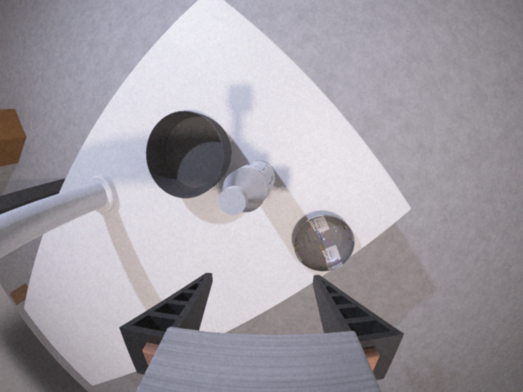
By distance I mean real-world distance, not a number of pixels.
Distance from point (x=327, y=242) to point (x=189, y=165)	292 mm
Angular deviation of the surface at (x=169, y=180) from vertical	6 degrees
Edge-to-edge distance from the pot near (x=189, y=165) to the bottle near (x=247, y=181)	25 mm
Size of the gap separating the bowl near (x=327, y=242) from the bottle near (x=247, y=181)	80 mm
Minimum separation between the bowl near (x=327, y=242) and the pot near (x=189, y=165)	157 mm
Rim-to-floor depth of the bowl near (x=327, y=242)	25 mm
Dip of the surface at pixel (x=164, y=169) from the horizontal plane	83 degrees
